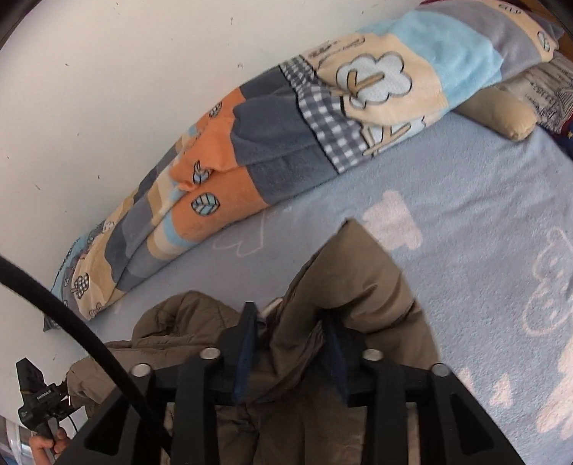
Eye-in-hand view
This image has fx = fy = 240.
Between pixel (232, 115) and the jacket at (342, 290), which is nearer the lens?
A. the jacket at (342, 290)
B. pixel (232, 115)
A
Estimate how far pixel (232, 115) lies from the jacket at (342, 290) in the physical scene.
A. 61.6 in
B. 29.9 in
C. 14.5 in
C
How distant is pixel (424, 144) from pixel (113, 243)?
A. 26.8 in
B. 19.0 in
A
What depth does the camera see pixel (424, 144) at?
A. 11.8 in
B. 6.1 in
A
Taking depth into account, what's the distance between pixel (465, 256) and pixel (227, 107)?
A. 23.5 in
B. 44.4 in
A
